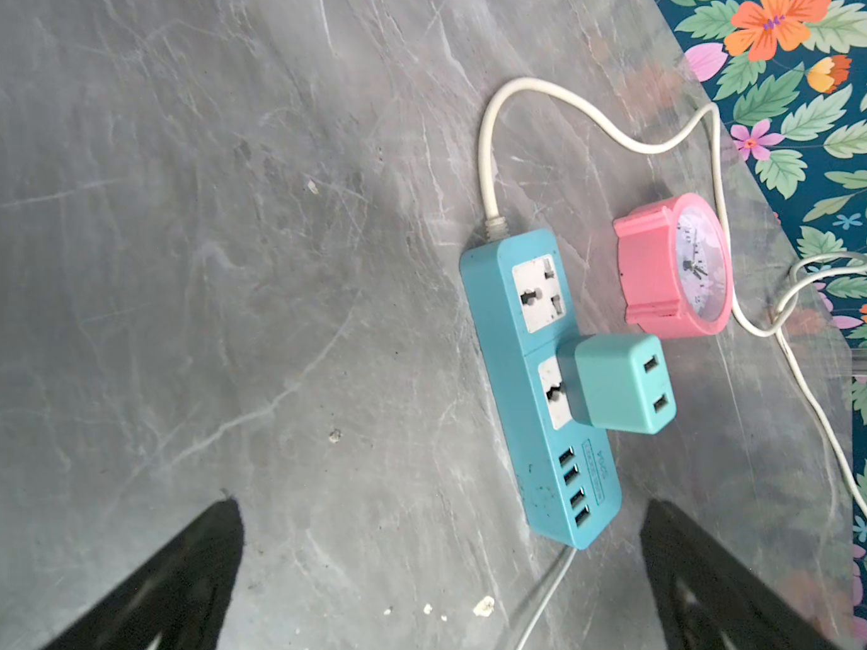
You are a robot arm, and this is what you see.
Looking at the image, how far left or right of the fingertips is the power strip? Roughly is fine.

Right 32 millimetres.

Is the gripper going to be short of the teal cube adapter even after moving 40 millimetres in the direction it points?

Yep.

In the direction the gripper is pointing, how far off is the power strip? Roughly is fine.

117 millimetres.

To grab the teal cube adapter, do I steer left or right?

Right.

